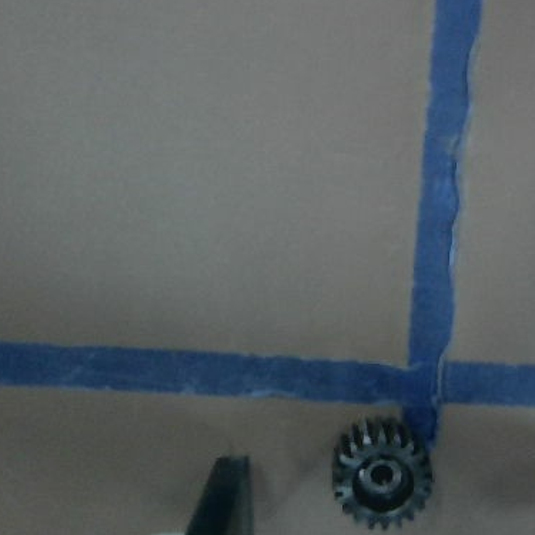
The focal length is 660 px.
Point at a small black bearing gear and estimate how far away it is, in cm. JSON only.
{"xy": [381, 464], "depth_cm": 14.9}
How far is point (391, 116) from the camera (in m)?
0.142
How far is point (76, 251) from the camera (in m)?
0.144
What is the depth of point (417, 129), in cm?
14.3
